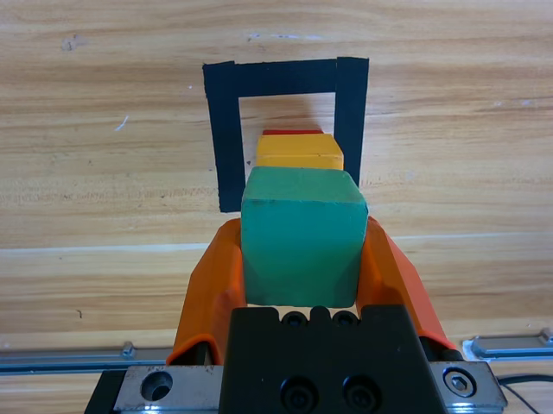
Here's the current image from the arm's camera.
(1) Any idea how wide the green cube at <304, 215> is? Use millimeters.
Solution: About 40 mm
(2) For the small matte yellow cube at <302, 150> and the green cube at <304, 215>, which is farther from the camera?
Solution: The small matte yellow cube
